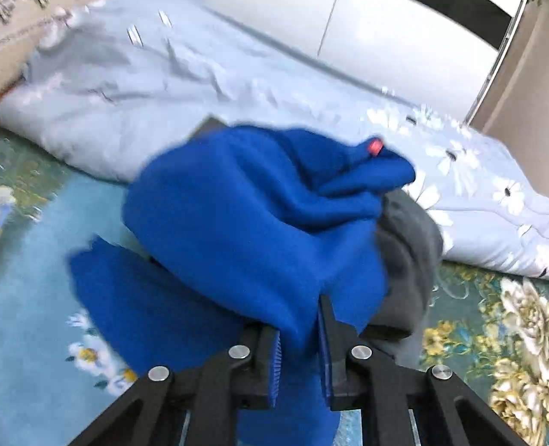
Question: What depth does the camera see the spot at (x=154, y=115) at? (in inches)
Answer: 18.0

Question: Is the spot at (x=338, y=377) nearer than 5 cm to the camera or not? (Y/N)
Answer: N

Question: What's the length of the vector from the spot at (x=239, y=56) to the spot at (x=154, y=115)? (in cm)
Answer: 35.5

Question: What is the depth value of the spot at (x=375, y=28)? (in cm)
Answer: 101.5

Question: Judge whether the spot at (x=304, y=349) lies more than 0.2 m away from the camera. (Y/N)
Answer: N

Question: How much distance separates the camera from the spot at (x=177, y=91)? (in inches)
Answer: 20.5

